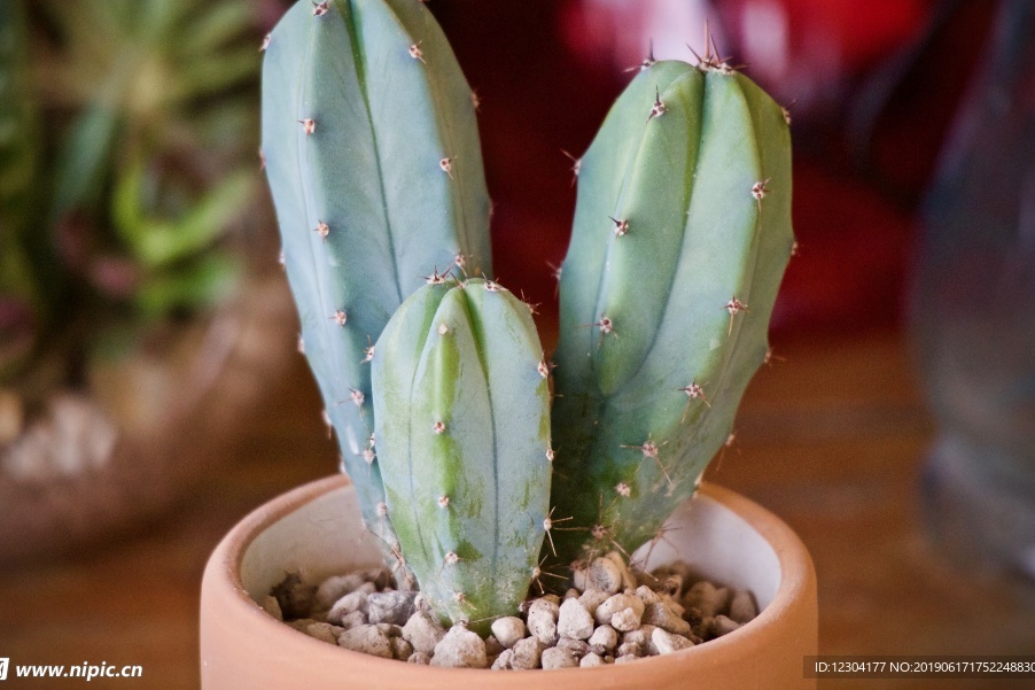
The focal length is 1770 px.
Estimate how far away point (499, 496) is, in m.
0.258
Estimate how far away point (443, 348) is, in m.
0.245
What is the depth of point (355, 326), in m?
0.275
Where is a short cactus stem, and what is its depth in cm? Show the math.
Position in the image: (464, 443)
Endpoints: (453, 281), (480, 629)
Size in the image = √((480 − 453)² + (629 − 281)²) = 349 px
Actual size ≈ 5.0 cm
Distance from the camera = focal length × actual size ÷ size in the image = 1770 × 5.0 ÷ 349 = 25.4 cm
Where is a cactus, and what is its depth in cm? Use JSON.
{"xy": [366, 185], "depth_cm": 26.8}
